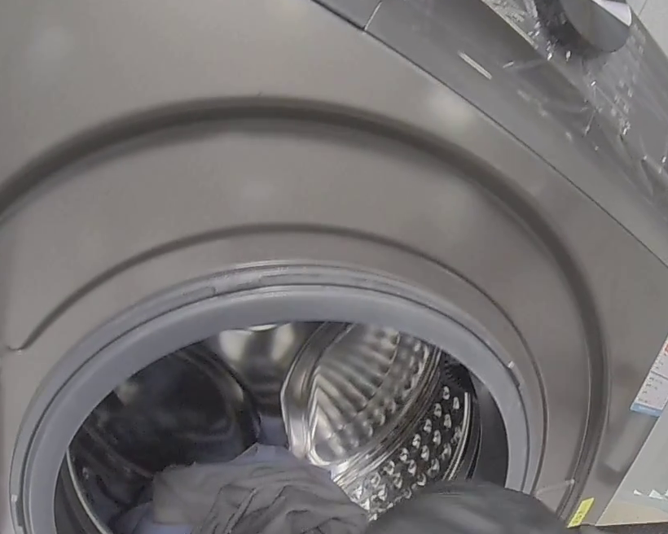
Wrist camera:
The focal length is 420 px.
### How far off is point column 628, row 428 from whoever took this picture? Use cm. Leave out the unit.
28.2

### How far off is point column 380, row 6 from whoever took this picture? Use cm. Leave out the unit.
16.1

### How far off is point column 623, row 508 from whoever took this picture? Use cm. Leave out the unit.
68.9

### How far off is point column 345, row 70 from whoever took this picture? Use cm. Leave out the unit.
16.7

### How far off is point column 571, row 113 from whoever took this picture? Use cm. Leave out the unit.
18.9

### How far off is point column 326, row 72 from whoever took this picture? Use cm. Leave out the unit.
16.6

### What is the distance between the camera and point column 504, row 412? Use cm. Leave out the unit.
23.9

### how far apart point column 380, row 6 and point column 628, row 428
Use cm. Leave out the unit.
35.9

